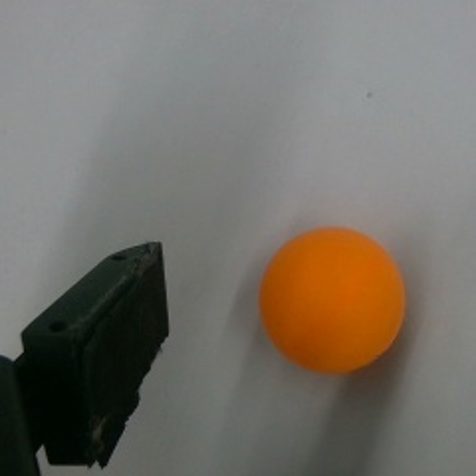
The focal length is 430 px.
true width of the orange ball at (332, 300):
4.2 centimeters
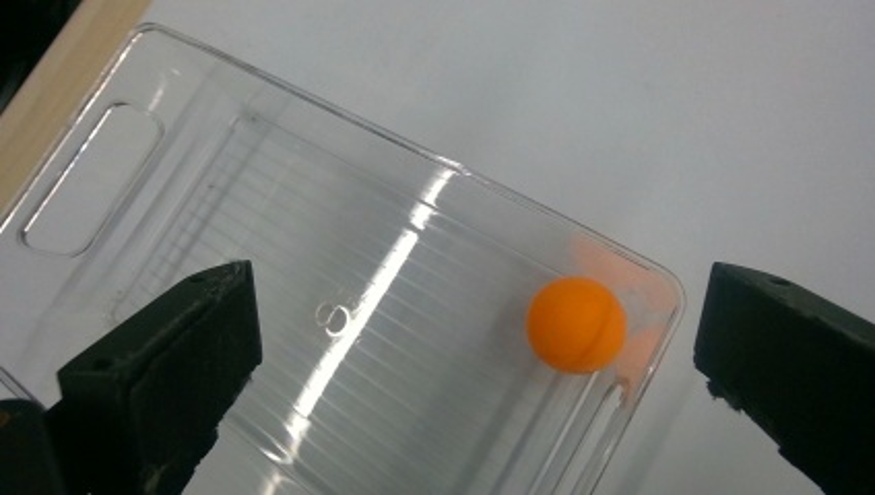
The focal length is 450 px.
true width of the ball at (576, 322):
4.0 centimeters
